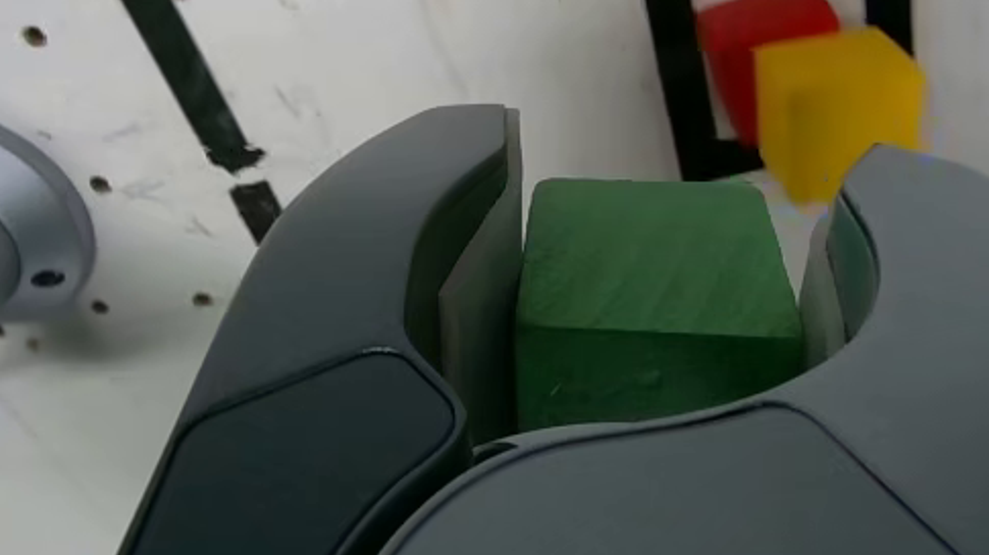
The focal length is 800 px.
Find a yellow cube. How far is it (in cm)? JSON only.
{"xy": [835, 92], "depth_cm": 23.0}
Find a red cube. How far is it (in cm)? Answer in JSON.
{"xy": [784, 11], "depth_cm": 26.9}
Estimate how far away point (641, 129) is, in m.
0.324
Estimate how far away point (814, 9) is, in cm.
26.2
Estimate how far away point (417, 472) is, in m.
0.066
